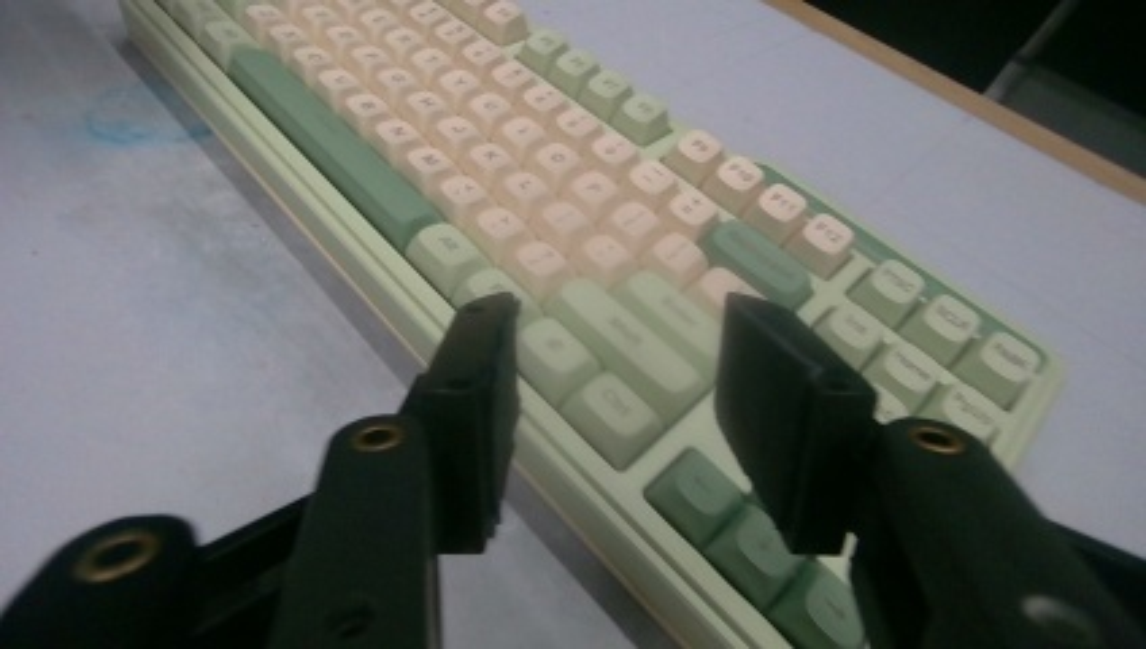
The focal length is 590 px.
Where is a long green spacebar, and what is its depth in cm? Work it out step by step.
Location: (363, 177)
Endpoints: (313, 161), (347, 126)
Size in the image = √((347 − 313)² + (161 − 126)²) = 49 px
Physical size ≈ 1.7 cm
Depth = focal length × physical size / size in the image = 590 × 1.7 / 49 = 20.5 cm
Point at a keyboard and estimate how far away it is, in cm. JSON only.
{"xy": [482, 169], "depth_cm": 20.2}
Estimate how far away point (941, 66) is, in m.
1.451
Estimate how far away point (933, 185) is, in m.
0.309
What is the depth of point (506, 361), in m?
0.092
